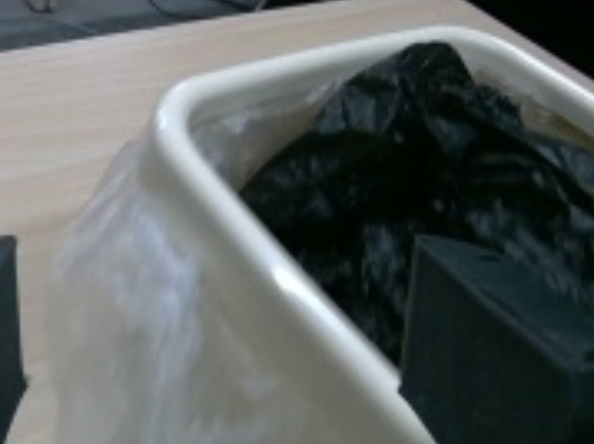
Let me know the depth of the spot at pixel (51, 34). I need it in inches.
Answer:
About 65.7 inches.
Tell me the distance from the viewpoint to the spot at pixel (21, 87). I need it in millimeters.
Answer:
About 423 millimeters.
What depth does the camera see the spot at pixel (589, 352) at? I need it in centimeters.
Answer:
About 7.8 centimeters.
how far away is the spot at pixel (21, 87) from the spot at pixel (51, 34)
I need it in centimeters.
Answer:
About 136.8 centimeters.
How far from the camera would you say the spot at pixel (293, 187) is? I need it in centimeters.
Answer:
About 27.6 centimeters.
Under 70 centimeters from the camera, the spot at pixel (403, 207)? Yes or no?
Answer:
Yes.
